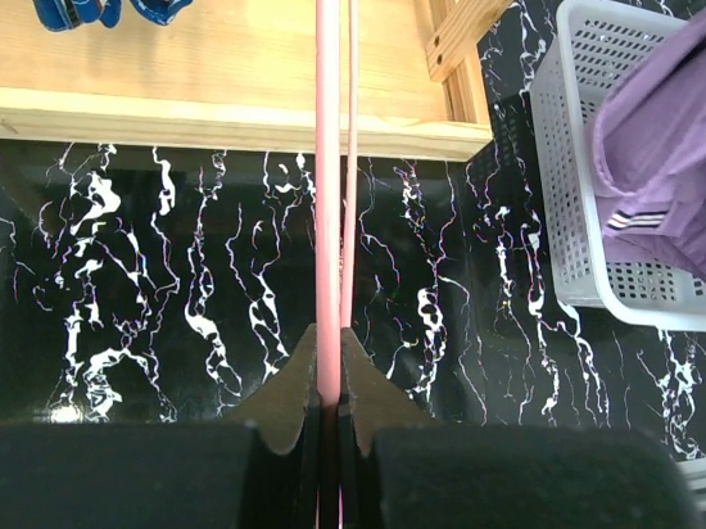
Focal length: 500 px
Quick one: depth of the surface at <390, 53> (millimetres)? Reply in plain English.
In this image, the depth of the surface at <390, 53> is roughly 559 mm.
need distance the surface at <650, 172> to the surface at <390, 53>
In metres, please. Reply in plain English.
The distance from the surface at <650, 172> to the surface at <390, 53> is 0.293 m.
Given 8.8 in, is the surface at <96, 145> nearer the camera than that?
no
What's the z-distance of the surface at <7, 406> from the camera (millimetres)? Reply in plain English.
In this image, the depth of the surface at <7, 406> is roughly 363 mm.
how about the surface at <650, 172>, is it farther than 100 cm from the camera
no
